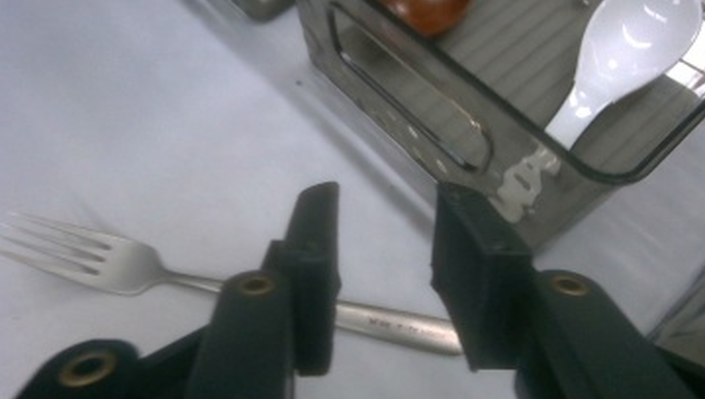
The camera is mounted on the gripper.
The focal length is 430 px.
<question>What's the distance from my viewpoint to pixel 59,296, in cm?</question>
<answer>I'd say 18.5 centimetres.</answer>
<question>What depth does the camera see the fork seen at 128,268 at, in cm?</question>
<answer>Estimated at 18.6 centimetres.</answer>
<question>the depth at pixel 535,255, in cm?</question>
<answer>Looks like 17.5 centimetres.</answer>
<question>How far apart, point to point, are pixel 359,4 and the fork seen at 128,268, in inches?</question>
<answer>That's roughly 5.8 inches.</answer>
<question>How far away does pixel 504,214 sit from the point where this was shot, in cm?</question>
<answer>Maybe 15.7 centimetres.</answer>
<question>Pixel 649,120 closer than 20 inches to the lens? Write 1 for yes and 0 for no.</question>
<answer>1</answer>
